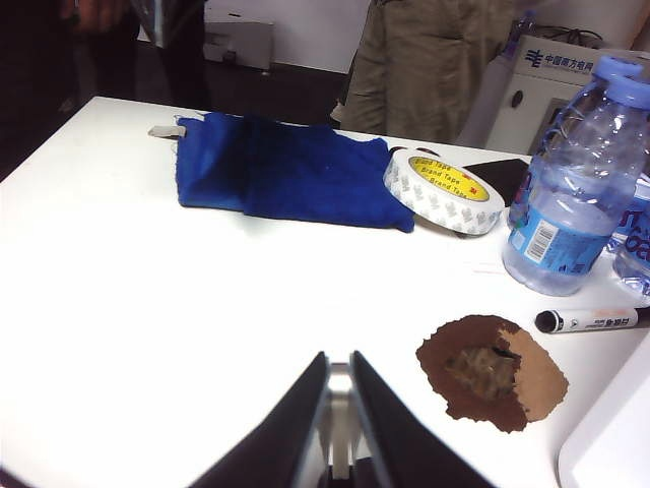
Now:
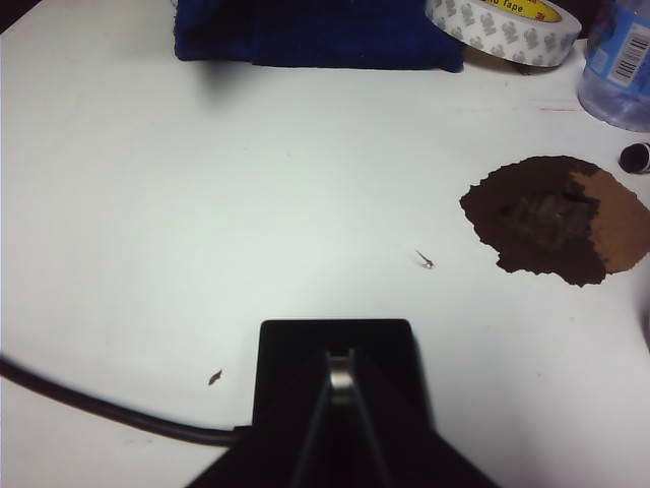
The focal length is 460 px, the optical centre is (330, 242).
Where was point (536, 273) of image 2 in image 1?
[475, 421]
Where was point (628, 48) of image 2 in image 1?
[538, 236]
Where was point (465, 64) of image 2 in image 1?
[416, 227]
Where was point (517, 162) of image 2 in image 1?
[458, 319]
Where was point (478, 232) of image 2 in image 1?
[431, 382]
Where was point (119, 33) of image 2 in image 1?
[127, 174]
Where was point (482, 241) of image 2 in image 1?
[434, 390]
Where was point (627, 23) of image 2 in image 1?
[537, 218]
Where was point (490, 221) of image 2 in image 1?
[439, 372]
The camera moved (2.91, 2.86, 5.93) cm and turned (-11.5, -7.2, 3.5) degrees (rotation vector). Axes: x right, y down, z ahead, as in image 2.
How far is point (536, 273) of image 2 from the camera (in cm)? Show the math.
Match in image 1: (475, 421)
Lens distortion: small
Without the rotation = (475, 421) rotated by (11.5, 7.2, -3.5) degrees = (540, 316)
Parallax in y = 316 - 273 = 43 px
Pixels from centre = 316 - 242 = 74 px
Depth = (focal length * move down - pixels from centre * move ahead) / parallax = (460 * 2.86 - 74 * 5.93) / 43 = (1315.6 - 438.82) / 43 = 876.78 / 43 = 20.4 cm
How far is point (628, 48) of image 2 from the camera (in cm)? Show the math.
Match in image 1: (538, 236)
Lens distortion: small
Without the rotation = (538, 236) rotated by (11.5, 7.2, -3.5) degrees = (616, 122)
Parallax in y = 122 - 48 = 74 px
Pixels from centre = 122 - 242 = -120 px
Depth = (focal length * move down - pixels from centre * move ahead) / parallax = (460 * 2.86 - (-120) * 5.93) / 74 = (1315.6 - (-711.6)) / 74 = 2027.2 / 74 = 27.4 cm
